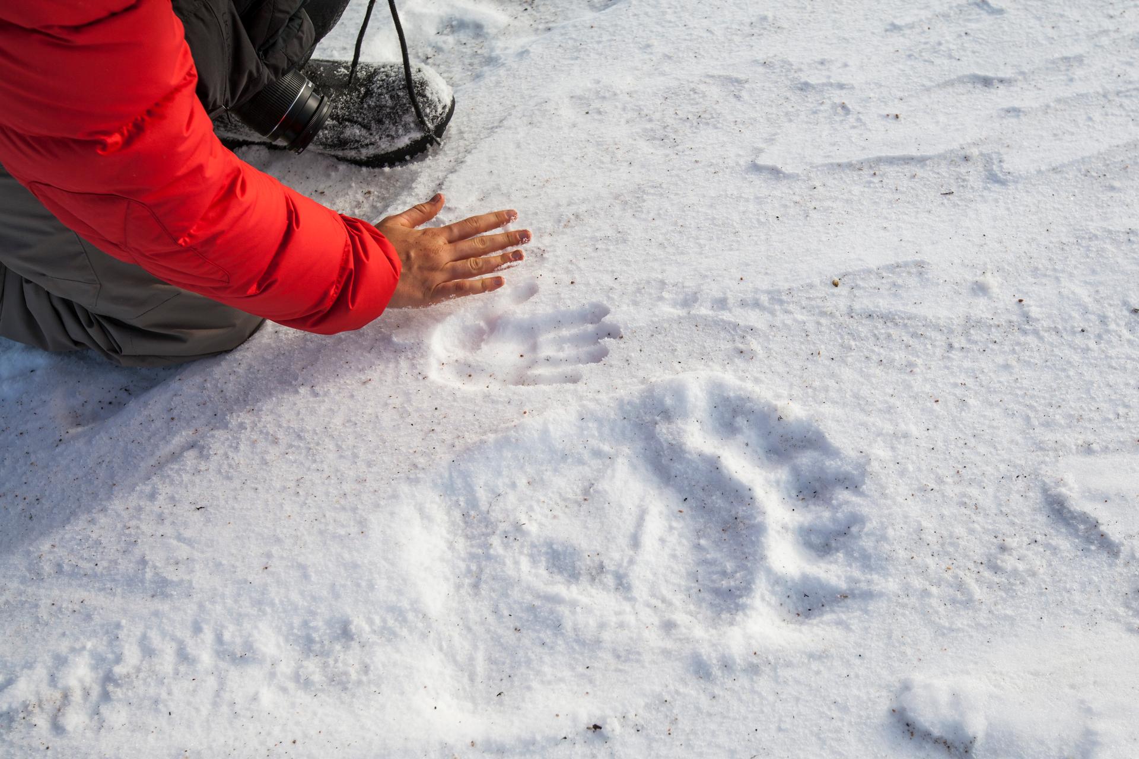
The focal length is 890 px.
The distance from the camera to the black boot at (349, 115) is 108.3 centimeters.
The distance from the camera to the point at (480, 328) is 94.1 centimeters.
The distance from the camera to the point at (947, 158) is 99.1 centimeters.
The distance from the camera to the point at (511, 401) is 88.0 centimeters.
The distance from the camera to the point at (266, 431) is 88.0 centimeters.
